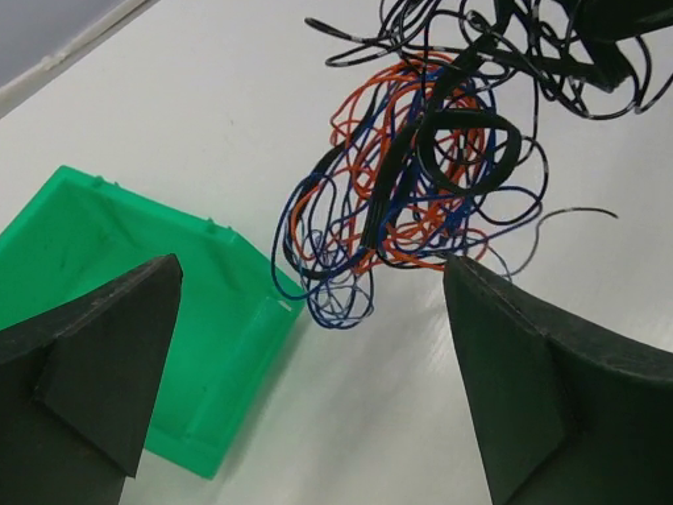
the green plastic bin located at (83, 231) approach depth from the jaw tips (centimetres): 13.5
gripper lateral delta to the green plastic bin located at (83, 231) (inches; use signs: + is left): 6.6
